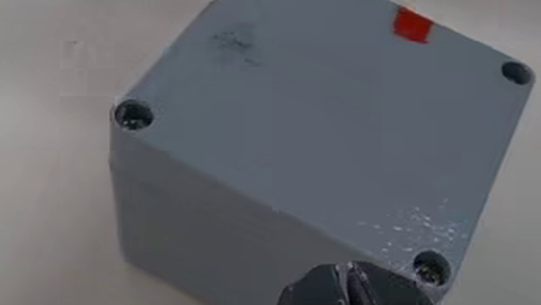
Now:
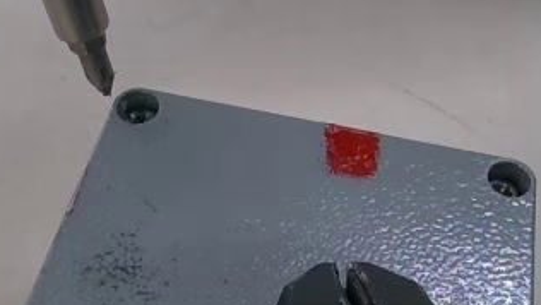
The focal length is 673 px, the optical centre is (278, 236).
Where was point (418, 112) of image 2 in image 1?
hidden
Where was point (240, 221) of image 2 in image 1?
[327, 36]
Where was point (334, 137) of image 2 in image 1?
[402, 14]
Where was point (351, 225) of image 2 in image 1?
[401, 60]
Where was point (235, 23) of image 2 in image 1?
out of view
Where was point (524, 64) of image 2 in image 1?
out of view
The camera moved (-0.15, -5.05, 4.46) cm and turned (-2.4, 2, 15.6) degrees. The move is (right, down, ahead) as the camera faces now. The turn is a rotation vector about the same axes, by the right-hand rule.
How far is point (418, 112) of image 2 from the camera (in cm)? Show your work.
Match in image 1: hidden, so can't triangulate
Estimated depth: about 18.5 cm
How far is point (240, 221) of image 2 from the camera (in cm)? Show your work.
Match in image 1: (327, 36)
Lens distortion: small
With the camera's turn undone = (327, 36) rotated by (2.4, -2, -15.6) degrees = (244, 3)
Disparity in y = 3 - 221 = -218 px
Pixels from centre = 3 - 236 = -233 px
Depth = (focal length * move down - pixels from centre * move ahead) / disparity = (673 * (-5.05) - (-233) * 4.46) / (-218) = (-3398.65 - (-1039.18)) / (-218) = -2359.47 / (-218) = 10.8 cm
